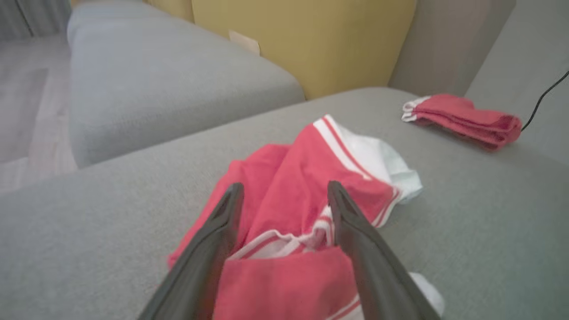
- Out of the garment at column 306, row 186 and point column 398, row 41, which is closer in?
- the garment at column 306, row 186
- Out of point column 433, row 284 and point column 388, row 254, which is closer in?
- point column 388, row 254
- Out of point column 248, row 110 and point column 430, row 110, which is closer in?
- point column 430, row 110
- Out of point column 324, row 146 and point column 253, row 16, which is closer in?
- point column 324, row 146
